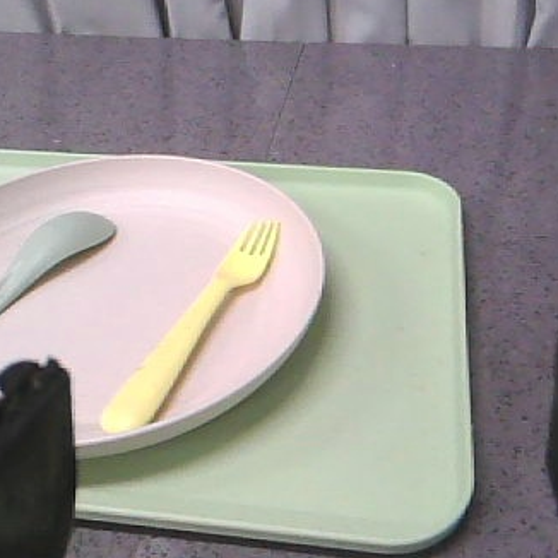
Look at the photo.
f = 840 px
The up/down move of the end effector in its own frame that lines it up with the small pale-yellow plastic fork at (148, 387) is 150 millimeters down.
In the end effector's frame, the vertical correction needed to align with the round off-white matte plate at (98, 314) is 146 millimeters down.
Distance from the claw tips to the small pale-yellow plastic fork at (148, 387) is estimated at 281 millimeters.
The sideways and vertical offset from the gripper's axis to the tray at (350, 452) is 22 millimeters right and 163 millimeters down.
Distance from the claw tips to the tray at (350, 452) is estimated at 258 millimeters.
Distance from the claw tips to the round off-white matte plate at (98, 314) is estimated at 340 millimeters.
